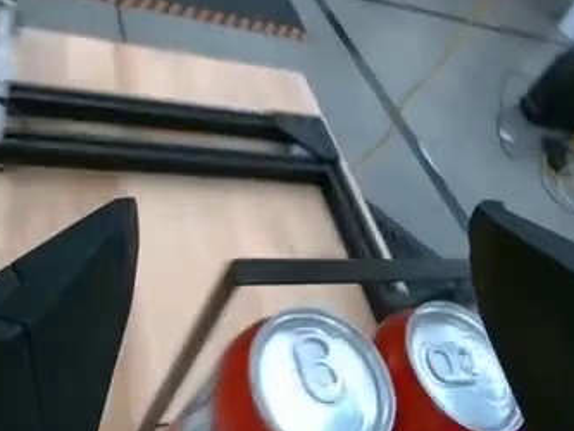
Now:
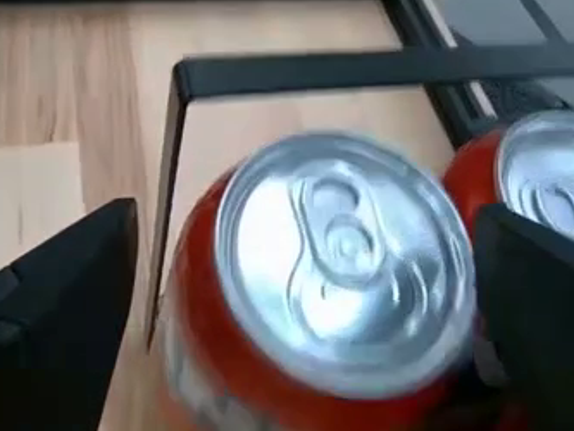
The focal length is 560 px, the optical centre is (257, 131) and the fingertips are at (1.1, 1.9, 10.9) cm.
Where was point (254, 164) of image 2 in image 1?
[270, 324]
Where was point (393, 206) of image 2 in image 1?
[347, 356]
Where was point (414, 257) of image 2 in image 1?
[359, 389]
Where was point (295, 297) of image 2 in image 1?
[295, 409]
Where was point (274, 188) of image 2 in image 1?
[281, 339]
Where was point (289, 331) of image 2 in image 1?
[292, 430]
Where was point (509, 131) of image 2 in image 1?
[414, 313]
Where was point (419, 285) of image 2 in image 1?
[362, 406]
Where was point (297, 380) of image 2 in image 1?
out of view
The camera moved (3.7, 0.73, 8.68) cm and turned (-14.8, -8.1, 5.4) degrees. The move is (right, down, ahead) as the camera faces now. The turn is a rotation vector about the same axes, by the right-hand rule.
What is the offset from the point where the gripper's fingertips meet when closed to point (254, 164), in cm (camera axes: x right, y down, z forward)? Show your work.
Same point in image 1: (270, 324)
Lens distortion: small
With the camera's turn undone = (270, 324) rotated by (14.8, 8.1, -5.4) degrees = (358, 168)
Disparity in x = 358 - 254 = 104 px
Pixels from centre = 358 - 257 = 101 px
Depth = (focal length · move right - pixels from centre · move ahead) / disparity = (560 · 3.7 - 101 · 8.68) / 104 = (2072 - 876.68) / 104 = 1195.32 / 104 = 11.5 cm
Right of the camera = (x - centre x) · depth / focal length = (254 - 257) · 11.5 / 560 = -0.1 cm
Down from the camera = (y - centre y) · depth / focal length = (164 - 131) · 11.5 / 560 = 0.7 cm
From the fingertips = (right, down, depth) - fingertips = (-0.1, 0.7, 11.5) - (1.1, 1.9, 10.9) = (-1.2, -1.2, 0.6) cm
Between the fingers? maybe
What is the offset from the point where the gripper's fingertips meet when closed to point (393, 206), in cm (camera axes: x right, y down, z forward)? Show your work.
Same point in image 1: (347, 356)
Lens distortion: small
With the camera's turn undone = (347, 356) rotated by (14.8, 8.1, -5.4) degrees = (436, 193)
Disparity in x = 436 - 393 = 43 px
Pixels from centre = 436 - 257 = 179 px
Depth = (focal length · move right - pixels from centre · move ahead) / disparity = (560 · 3.7 - 179 · 8.68) / 43 = (2072 - 1553.72) / 43 = 518.28 / 43 = 12.1 cm
Right of the camera = (x - centre x) · depth / focal length = (393 - 257) · 12.1 / 560 = 2.9 cm
Down from the camera = (y - centre y) · depth / focal length = (206 - 131) · 12.1 / 560 = 1.6 cm
From the fingertips = (right, down, depth) - fingertips = (2.9, 1.6, 12.1) - (1.1, 1.9, 10.9) = (1.8, -0.3, 1.2) cm
Between the fingers? maybe
